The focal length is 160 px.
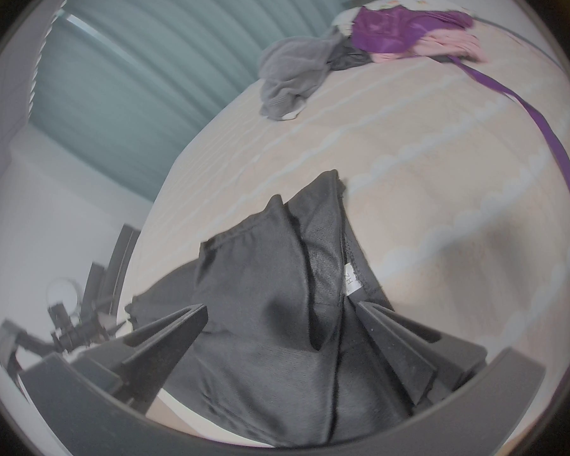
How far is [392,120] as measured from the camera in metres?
0.137

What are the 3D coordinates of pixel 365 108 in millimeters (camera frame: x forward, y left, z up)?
(167, -103, 149)

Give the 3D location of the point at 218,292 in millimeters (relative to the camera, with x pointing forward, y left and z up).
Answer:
(161, 71, -69)

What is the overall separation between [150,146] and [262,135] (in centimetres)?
184.0

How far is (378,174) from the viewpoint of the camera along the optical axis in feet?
0.415

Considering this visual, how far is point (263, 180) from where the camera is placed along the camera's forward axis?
0.219 m

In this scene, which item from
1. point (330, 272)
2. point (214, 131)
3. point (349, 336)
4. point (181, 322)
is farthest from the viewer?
point (214, 131)

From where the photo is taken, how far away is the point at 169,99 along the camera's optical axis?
98.9 centimetres

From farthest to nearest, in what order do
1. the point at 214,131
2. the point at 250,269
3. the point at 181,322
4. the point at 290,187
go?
the point at 214,131 > the point at 290,187 > the point at 250,269 > the point at 181,322

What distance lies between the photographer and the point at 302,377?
0.281 feet

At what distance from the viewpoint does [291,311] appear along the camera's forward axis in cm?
11.0

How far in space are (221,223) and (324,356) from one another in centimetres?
21.2

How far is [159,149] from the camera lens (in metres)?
1.363

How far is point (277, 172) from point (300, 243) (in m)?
0.118

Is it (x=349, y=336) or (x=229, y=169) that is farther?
(x=229, y=169)

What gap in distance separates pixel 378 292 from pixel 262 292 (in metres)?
0.087

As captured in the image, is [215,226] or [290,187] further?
[215,226]

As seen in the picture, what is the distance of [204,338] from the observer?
0.145 m

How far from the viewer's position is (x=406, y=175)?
11.1cm

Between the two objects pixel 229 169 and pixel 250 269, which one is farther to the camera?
pixel 229 169

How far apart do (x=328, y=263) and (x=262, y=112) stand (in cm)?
31.7

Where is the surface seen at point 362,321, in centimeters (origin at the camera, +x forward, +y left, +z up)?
(8.7, -4.7, -5.7)

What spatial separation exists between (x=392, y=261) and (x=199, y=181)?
1.495ft
